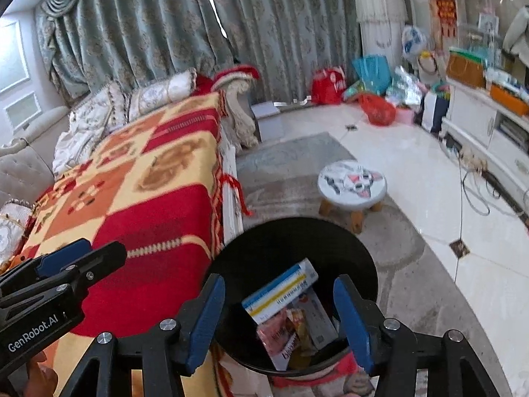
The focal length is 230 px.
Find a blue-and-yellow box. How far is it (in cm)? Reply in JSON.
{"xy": [281, 290], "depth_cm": 34.7}
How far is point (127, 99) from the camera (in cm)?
149.0
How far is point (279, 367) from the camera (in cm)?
27.9
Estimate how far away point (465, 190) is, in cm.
88.9
